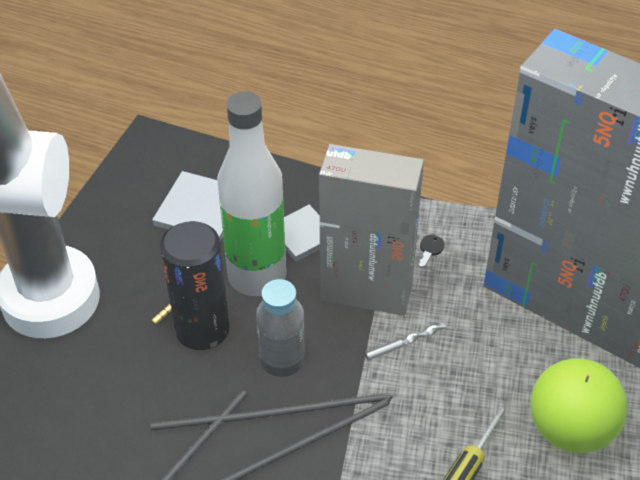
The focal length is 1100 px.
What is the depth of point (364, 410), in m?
1.008
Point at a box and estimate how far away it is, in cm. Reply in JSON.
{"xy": [368, 228], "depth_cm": 100.0}
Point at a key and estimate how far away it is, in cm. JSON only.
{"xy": [430, 247], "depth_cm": 113.9}
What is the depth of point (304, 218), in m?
1.160
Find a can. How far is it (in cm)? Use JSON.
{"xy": [195, 284], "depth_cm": 98.0}
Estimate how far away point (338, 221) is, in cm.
100.3
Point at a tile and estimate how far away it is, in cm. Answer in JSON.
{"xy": [191, 203], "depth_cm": 117.4}
